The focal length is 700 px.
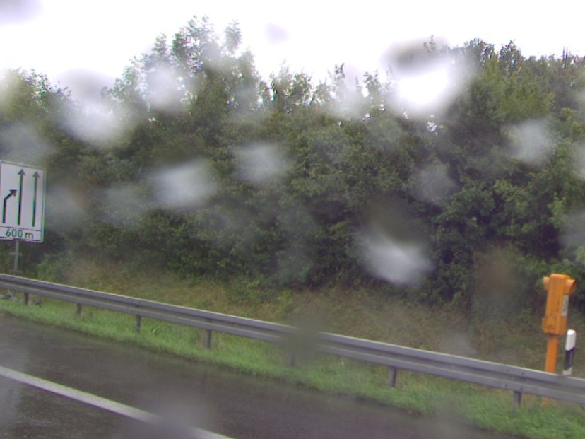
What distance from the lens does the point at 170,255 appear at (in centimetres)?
2060

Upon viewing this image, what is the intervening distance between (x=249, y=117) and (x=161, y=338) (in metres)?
8.08

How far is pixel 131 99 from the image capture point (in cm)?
2463

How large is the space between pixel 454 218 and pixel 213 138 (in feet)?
28.0

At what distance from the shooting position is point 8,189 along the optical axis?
68.1 ft

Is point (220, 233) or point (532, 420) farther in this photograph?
point (220, 233)

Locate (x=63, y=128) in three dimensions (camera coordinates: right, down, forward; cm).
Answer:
(-725, -274, 2497)

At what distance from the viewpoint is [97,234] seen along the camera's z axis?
887 inches

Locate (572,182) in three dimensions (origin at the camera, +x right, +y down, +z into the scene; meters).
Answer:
(5.13, -0.71, 12.31)

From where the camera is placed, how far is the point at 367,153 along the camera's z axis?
48.3 feet

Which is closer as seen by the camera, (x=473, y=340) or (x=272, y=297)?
(x=473, y=340)

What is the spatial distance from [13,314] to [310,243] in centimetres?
653

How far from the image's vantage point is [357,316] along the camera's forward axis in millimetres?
15084

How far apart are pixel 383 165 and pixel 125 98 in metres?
11.6

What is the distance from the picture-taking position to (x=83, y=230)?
2359 cm

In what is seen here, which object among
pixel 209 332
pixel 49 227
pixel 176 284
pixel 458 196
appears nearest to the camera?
pixel 209 332

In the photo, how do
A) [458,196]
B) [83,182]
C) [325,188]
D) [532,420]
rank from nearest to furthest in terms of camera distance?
1. [532,420]
2. [458,196]
3. [325,188]
4. [83,182]

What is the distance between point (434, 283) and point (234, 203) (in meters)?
6.07

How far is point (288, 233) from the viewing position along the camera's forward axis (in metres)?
17.3

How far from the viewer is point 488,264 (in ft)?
47.0

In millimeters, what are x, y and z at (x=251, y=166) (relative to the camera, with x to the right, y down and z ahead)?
(-956, -1265, 18357)

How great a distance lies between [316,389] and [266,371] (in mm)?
1109

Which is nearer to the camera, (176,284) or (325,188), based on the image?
(325,188)
